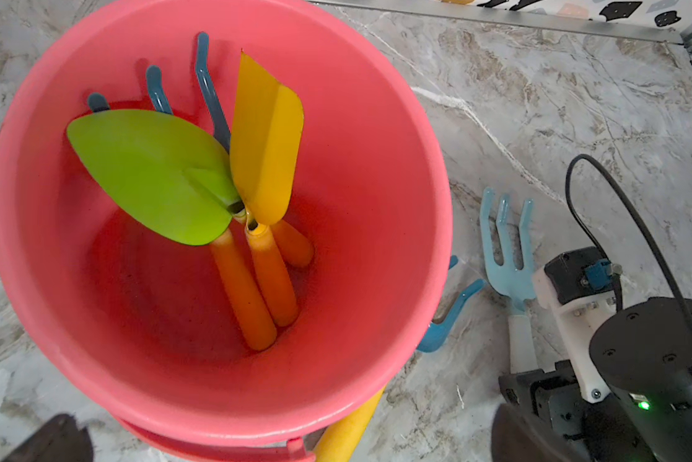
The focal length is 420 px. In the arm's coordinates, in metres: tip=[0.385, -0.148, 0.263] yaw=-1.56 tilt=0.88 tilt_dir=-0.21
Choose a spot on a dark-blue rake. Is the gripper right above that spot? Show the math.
Dark-blue rake: pixel (209, 85)
Going straight down, the gripper lands at: (242, 409)
Gap right in the picture ≈ -0.021 m
Gap up in the picture ≈ 0.166 m
Picture right, in the arm's axes = (cos(yaw), sin(yaw)) = (cos(-1.56), sin(-1.56)) = (0.011, -1.000)
Picture up, in the arm's axes = (-sin(yaw), cos(yaw)) = (1.000, 0.011)
Move = gap right * picture right + gap up * picture up = -0.021 * (0.011, -1.000) + 0.166 * (1.000, 0.011) = (0.166, 0.023) m
Goal = tip + move = (0.385, -0.148) + (0.166, 0.023) = (0.551, -0.125) m
Length of the move = sqrt(0.166^2 + 0.023^2) = 0.168 m
Lined up (within 0.02 m)? 0.168 >= 0.02, so no
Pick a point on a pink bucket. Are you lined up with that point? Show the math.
Pink bucket: pixel (424, 168)
Going straight down, the gripper lands at: (242, 409)
Gap right in the picture ≈ 0.092 m
Gap up in the picture ≈ 0.107 m
Picture right, in the arm's axes = (cos(yaw), sin(yaw)) = (cos(-1.56), sin(-1.56)) = (0.011, -1.000)
Picture up, in the arm's axes = (-sin(yaw), cos(yaw)) = (1.000, 0.011)
Move = gap right * picture right + gap up * picture up = 0.092 * (0.011, -1.000) + 0.107 * (1.000, 0.011) = (0.108, -0.091) m
Goal = tip + move = (0.385, -0.148) + (0.108, -0.091) = (0.493, -0.239) m
Length of the move = sqrt(0.108^2 + (-0.091)^2) = 0.141 m
Lined up (within 0.02 m)? 0.141 >= 0.02, so no
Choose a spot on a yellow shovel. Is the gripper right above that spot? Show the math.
Yellow shovel: pixel (267, 142)
Going straight down, the gripper lands at: (242, 409)
Gap right in the picture ≈ 0.010 m
Gap up in the picture ≈ 0.119 m
Picture right, in the arm's axes = (cos(yaw), sin(yaw)) = (cos(-1.56), sin(-1.56)) = (0.011, -1.000)
Picture up, in the arm's axes = (-sin(yaw), cos(yaw)) = (1.000, 0.011)
Move = gap right * picture right + gap up * picture up = 0.010 * (0.011, -1.000) + 0.119 * (1.000, 0.011) = (0.119, -0.009) m
Goal = tip + move = (0.385, -0.148) + (0.119, -0.009) = (0.504, -0.157) m
Length of the move = sqrt(0.119^2 + (-0.009)^2) = 0.119 m
Lined up (within 0.02 m)? 0.119 >= 0.02, so no
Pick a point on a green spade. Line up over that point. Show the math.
Green spade: pixel (154, 175)
Going straight down, the gripper lands at: (242, 409)
Gap right in the picture ≈ -0.046 m
Gap up in the picture ≈ 0.106 m
Picture right, in the arm's axes = (cos(yaw), sin(yaw)) = (cos(-1.56), sin(-1.56)) = (0.011, -1.000)
Picture up, in the arm's axes = (-sin(yaw), cos(yaw)) = (1.000, 0.011)
Move = gap right * picture right + gap up * picture up = -0.046 * (0.011, -1.000) + 0.106 * (1.000, 0.011) = (0.105, 0.047) m
Goal = tip + move = (0.385, -0.148) + (0.105, 0.047) = (0.490, -0.101) m
Length of the move = sqrt(0.105^2 + 0.047^2) = 0.115 m
Already lined up (within 0.02 m)? 0.115 >= 0.02, so no
